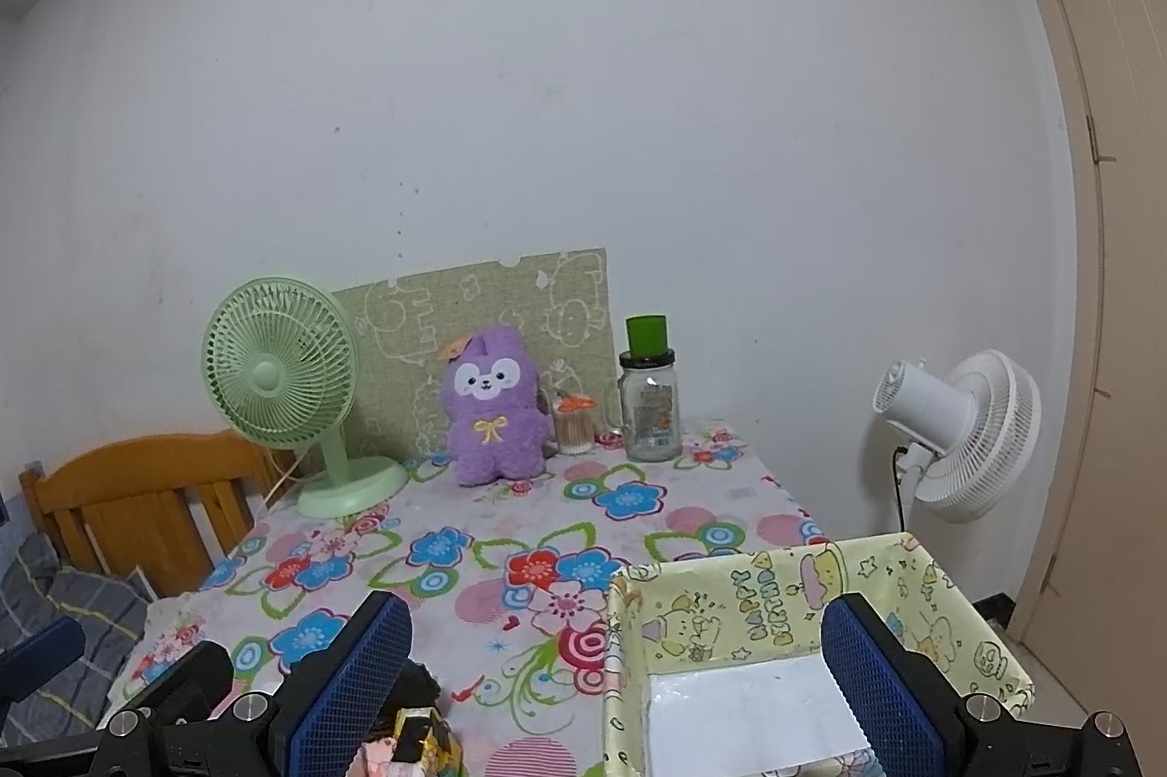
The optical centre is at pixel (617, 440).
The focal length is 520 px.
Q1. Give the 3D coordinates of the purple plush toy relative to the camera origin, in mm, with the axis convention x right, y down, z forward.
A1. [-162, -86, 662]

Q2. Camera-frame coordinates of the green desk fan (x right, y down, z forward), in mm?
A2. [-382, -108, 487]

